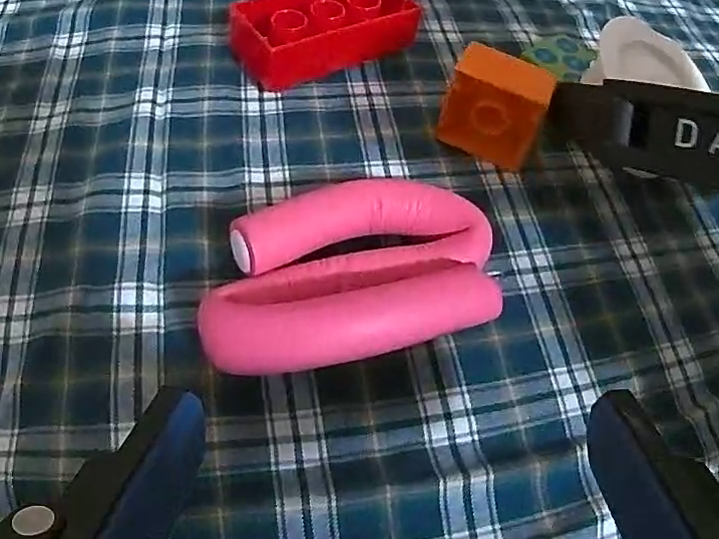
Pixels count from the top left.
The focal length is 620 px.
Query: Width across the orange block located at (498, 99), please. Use a full sentence.
Result: The real width of the orange block located at (498, 99) is roughly 0.031 m.
Query: How much distance lies between the orange block located at (498, 99) and the pink roll located at (392, 299), point to point? Use a full sentence.
Result: The orange block located at (498, 99) and the pink roll located at (392, 299) sit about 0.080 m from each other.
